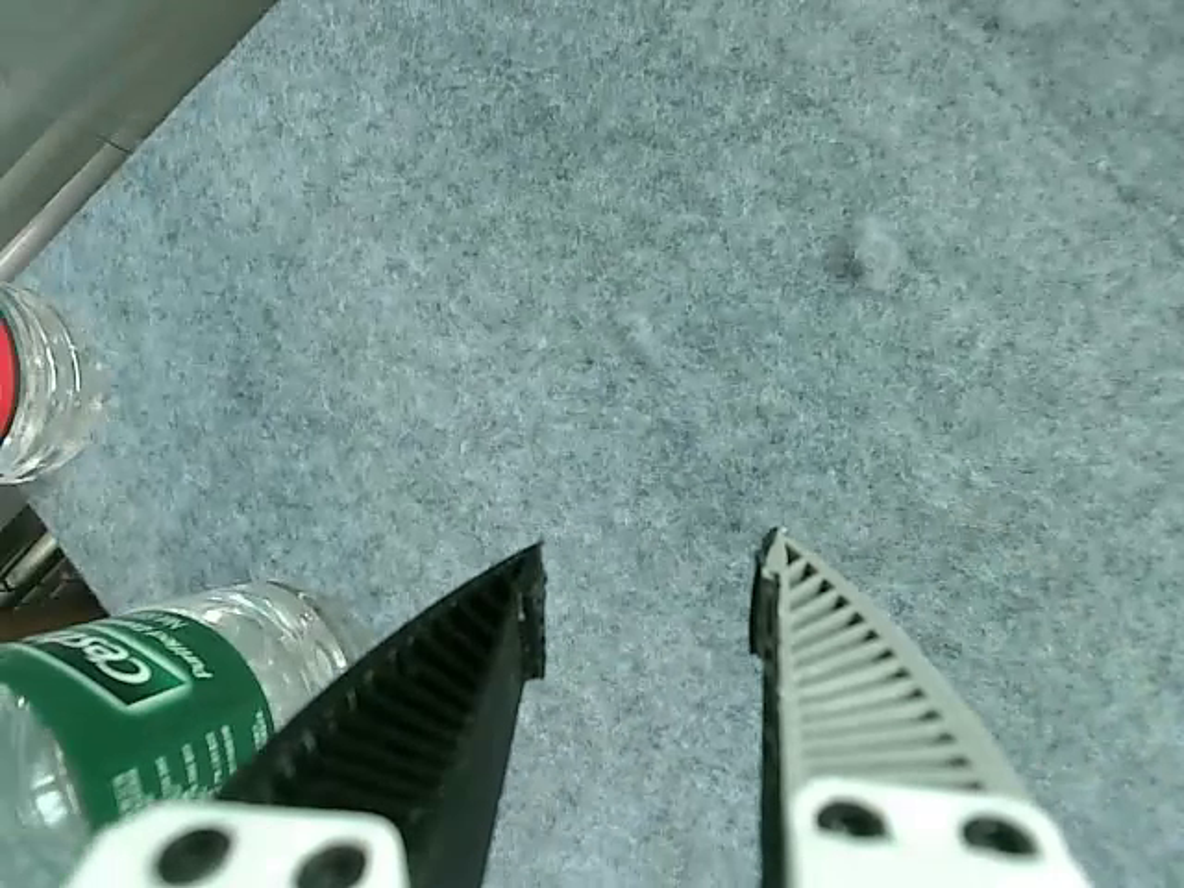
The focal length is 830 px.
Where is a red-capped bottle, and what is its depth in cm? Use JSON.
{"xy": [30, 380], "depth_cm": 23.5}
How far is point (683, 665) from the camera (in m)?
0.229
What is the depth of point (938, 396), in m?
0.218
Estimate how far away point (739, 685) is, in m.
0.226
